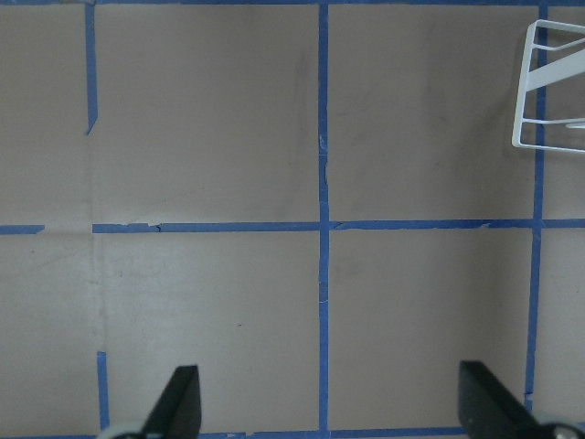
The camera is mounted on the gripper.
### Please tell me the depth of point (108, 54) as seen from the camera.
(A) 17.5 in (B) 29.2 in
A

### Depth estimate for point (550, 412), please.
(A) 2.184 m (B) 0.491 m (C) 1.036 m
B

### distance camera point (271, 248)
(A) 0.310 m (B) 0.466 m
B

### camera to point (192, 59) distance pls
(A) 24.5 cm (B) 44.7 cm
B

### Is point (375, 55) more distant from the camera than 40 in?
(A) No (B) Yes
A

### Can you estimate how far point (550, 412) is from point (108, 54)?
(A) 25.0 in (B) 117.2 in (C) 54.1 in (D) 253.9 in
A

